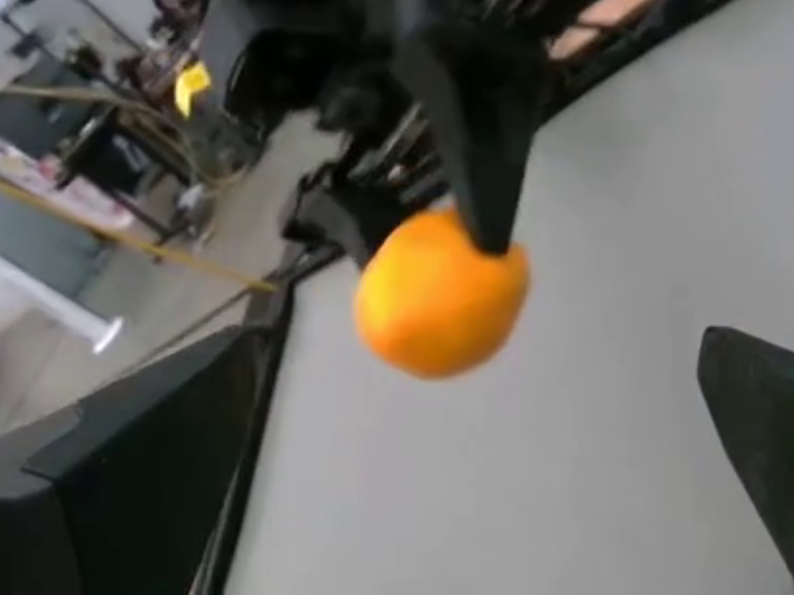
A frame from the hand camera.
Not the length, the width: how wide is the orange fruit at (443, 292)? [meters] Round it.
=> I'd estimate 0.05 meters.
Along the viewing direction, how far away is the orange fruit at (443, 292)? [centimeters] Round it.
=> Approximately 19 centimeters.
